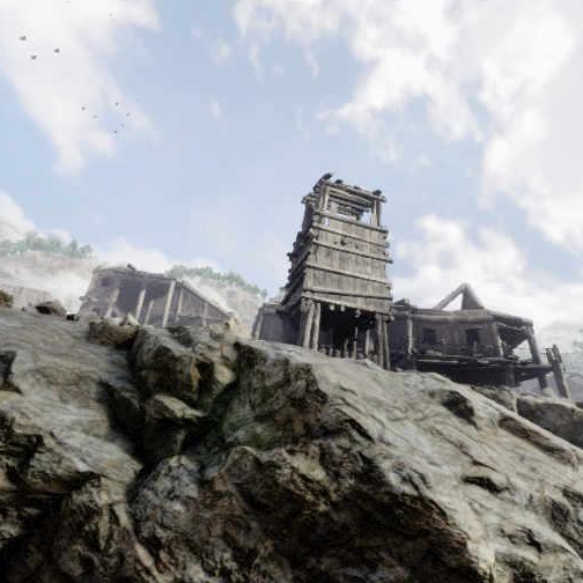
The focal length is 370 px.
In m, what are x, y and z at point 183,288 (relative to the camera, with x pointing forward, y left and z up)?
(34.01, 9.65, 0.29)

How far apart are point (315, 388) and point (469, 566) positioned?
2.09m

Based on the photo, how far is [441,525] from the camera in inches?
127

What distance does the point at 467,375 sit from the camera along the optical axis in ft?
67.3

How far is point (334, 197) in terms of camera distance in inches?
674

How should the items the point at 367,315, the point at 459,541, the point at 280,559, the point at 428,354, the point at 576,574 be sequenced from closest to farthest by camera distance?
1. the point at 459,541
2. the point at 280,559
3. the point at 576,574
4. the point at 367,315
5. the point at 428,354

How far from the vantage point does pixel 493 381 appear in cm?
2009

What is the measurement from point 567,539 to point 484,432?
1530mm

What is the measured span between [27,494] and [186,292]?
30.4 meters

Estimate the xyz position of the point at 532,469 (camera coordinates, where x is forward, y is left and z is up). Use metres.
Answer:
(5.40, -3.55, -2.60)

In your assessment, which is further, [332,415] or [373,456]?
[332,415]

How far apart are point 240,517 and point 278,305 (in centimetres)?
2145

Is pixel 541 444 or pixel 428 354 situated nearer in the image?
pixel 541 444

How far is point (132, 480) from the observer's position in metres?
4.58

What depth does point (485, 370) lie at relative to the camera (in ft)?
62.7

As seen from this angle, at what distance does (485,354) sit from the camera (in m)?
20.7

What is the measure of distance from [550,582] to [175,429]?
457 centimetres

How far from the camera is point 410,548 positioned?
128 inches

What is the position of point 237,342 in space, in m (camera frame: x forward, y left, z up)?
(5.73, 0.80, -0.78)

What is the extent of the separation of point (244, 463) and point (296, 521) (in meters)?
0.78

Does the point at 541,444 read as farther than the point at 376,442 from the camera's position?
Yes

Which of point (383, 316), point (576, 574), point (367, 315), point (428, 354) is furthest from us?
point (428, 354)

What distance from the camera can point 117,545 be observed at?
154 inches
